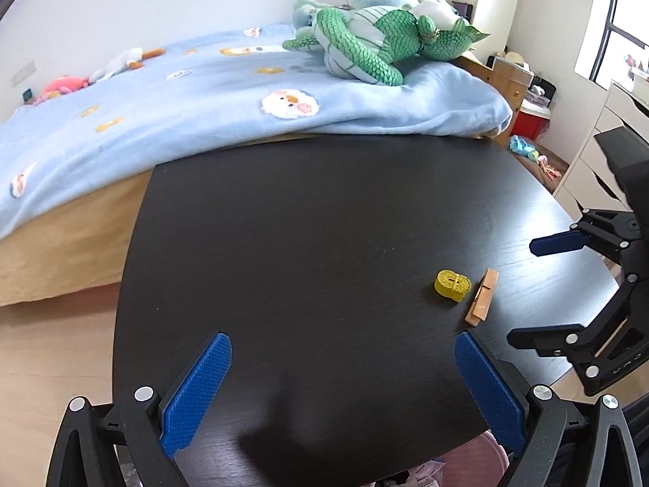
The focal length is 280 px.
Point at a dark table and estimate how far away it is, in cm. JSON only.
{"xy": [317, 223], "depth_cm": 26.4}
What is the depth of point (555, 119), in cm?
116.7
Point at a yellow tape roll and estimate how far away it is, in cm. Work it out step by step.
Location: (452, 285)
Endpoints: (445, 298), (458, 273)
Size in pixels = sqrt((458 - 445)^2 + (298 - 273)^2) = 28 px
Physical size ≈ 2.3 cm
Distance = focal length * physical size / size in pixels = 280 * 2.3 / 28 = 23.0 cm
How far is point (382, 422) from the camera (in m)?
0.158
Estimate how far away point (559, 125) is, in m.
1.159
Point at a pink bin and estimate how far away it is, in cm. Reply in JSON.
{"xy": [453, 485], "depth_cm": 35.1}
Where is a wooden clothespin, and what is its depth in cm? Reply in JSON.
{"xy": [482, 298], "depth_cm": 21.2}
